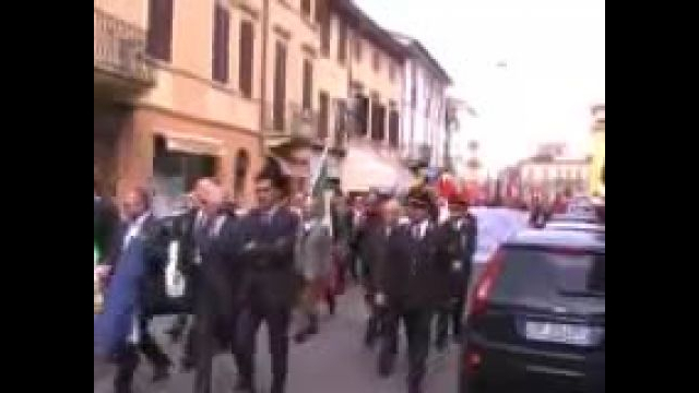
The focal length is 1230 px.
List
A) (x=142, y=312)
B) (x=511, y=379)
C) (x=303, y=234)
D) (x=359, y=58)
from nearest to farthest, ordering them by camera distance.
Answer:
(x=511, y=379), (x=142, y=312), (x=303, y=234), (x=359, y=58)

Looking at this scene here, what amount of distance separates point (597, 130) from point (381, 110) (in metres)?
12.6

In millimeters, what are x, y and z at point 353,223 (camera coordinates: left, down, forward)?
(-46, 319, 14641)

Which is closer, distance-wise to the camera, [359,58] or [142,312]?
[142,312]

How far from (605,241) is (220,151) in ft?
23.7

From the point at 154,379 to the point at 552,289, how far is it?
310 centimetres

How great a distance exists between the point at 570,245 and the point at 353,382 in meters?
2.38

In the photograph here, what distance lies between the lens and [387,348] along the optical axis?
9055 millimetres

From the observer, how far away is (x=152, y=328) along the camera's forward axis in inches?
353

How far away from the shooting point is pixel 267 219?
762 cm

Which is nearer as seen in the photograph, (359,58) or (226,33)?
(226,33)

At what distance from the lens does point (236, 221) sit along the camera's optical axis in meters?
7.73

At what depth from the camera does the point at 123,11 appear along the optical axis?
13.1 metres

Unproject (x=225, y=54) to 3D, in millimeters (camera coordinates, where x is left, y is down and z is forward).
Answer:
(1312, -1508, 13000)

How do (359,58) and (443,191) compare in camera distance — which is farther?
(359,58)

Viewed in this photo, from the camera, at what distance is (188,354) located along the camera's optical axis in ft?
28.9

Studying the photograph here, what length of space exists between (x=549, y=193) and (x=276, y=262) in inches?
257

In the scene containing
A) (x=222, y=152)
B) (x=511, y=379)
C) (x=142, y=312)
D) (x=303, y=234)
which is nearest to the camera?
(x=511, y=379)

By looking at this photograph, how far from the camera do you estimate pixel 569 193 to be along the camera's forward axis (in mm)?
14742

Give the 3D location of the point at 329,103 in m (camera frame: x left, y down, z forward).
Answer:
(0.29, -1.35, 17.77)

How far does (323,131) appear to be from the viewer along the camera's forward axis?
15.5 metres

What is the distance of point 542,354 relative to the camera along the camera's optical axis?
21.9 ft

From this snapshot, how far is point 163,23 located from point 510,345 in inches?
277
